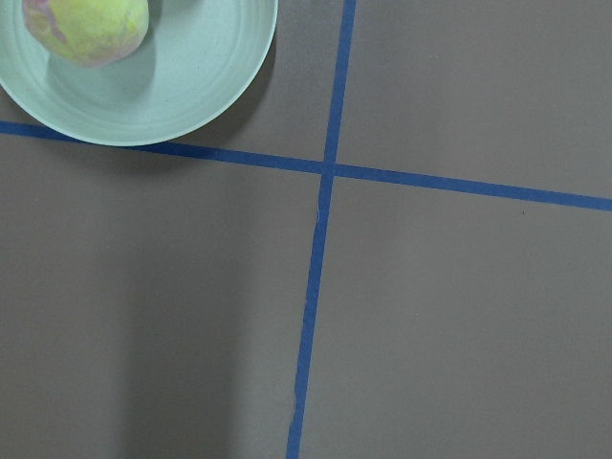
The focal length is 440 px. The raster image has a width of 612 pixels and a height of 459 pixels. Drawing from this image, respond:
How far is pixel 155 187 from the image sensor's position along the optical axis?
0.36m

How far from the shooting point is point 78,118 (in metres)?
0.35

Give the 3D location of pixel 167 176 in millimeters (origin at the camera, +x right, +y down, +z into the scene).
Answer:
(-114, -42, 364)

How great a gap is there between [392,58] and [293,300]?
22.0 cm

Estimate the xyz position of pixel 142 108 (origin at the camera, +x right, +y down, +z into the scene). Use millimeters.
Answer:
(-133, -97, 357)

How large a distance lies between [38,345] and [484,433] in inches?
14.75

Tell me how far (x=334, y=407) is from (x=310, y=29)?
1.039ft

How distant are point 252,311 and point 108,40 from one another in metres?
0.23

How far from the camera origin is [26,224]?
359 millimetres

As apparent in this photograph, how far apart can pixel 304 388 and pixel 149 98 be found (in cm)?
27.0

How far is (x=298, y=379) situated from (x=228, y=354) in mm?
62

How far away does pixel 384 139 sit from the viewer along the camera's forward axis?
37.1 cm

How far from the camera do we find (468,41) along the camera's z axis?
1.232 feet

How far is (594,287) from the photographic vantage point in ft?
1.23

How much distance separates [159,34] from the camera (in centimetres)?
36.1

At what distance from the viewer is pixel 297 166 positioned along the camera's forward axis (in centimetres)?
36.8

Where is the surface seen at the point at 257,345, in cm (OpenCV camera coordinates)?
(-4.0, 9.7, 36.4)

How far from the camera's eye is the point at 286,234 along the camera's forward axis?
366mm
